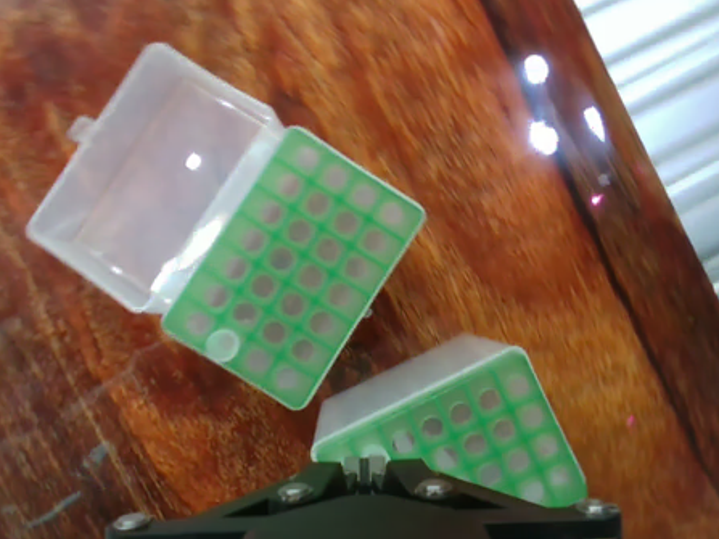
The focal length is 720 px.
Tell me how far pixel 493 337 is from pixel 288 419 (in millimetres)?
155

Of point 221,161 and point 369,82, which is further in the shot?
point 369,82

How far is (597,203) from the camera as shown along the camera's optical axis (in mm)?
517

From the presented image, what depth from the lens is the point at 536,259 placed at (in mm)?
515

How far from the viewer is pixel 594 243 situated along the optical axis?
51.7 centimetres

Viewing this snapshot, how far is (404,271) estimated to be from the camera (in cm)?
51.0

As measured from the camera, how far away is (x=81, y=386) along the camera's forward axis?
19.61 inches

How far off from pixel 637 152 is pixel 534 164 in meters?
0.076

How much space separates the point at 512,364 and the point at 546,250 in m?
0.159

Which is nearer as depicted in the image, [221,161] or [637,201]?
[221,161]

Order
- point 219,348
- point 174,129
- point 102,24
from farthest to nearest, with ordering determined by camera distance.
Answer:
point 102,24
point 174,129
point 219,348

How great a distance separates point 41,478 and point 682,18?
552 millimetres

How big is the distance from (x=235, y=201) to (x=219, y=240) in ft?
0.082

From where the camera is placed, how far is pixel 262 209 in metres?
0.371

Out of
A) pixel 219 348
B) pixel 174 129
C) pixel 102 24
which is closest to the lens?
pixel 219 348

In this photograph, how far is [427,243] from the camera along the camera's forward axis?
511 mm

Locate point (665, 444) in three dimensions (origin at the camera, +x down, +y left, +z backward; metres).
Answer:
(0.127, -0.221, -0.522)

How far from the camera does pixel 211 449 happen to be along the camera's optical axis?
50.4cm

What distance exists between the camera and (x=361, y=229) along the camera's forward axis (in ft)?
1.232

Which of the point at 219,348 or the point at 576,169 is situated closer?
the point at 219,348

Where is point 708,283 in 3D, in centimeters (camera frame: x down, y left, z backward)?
(1.0, -25.3, -52.3)

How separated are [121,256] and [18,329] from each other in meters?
0.110

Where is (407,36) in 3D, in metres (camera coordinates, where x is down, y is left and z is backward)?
(-0.163, -0.034, -0.509)
